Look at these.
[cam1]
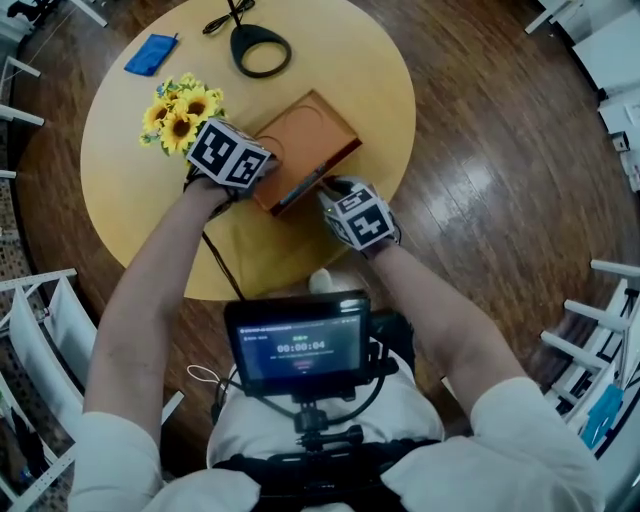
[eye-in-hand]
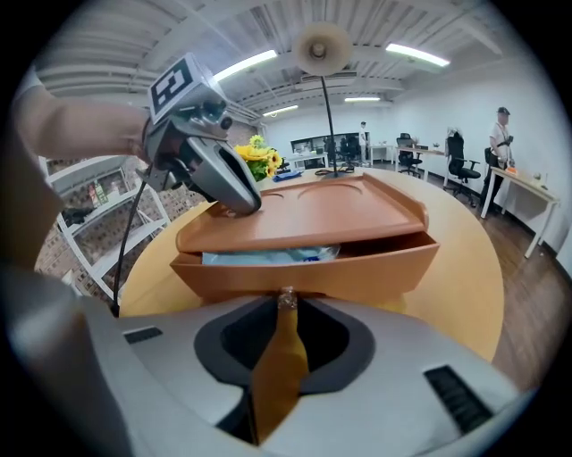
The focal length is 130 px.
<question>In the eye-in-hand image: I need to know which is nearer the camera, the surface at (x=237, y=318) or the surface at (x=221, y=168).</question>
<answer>the surface at (x=237, y=318)</answer>
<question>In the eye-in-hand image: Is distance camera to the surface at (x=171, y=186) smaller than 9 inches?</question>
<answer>yes</answer>
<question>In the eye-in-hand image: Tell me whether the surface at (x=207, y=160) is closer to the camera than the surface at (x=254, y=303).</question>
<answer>no</answer>
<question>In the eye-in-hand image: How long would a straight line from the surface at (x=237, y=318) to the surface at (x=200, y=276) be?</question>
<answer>roughly 2.7 inches</answer>
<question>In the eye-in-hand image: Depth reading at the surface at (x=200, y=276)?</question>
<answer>roughly 4.4 inches</answer>
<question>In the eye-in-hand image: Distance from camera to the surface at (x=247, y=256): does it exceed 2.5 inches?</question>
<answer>yes</answer>
